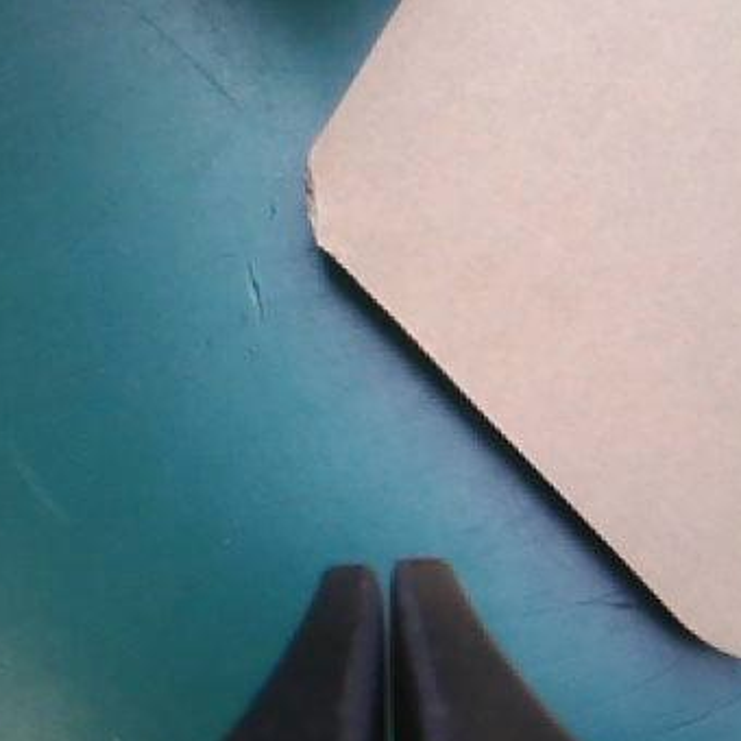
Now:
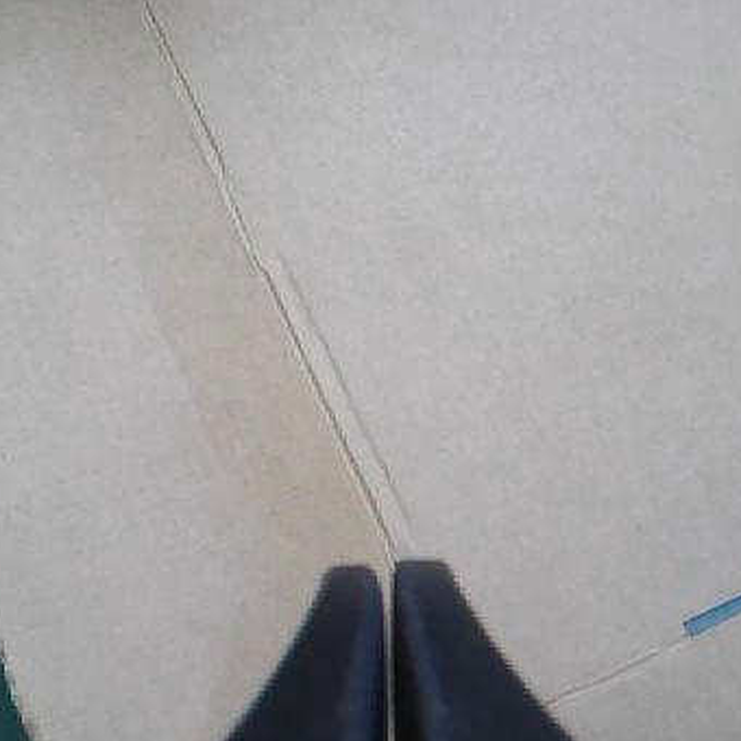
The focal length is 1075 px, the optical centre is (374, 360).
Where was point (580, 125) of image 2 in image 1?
out of view
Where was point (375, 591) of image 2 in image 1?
on the gripper
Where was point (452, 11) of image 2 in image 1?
out of view
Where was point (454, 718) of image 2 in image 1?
on the gripper
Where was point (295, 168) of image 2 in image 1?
out of view
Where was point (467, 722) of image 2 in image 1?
on the gripper
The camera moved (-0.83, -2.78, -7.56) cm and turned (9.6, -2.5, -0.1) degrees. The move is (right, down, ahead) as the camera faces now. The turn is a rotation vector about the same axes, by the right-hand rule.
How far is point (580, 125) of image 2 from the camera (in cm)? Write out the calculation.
Match in image 1: out of view, so can't triangulate
Estimated depth ≈ 32.3 cm
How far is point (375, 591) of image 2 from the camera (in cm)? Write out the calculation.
Match in image 1: it moves with the camera, so can't triangulate
Estimated depth ≈ 10.8 cm
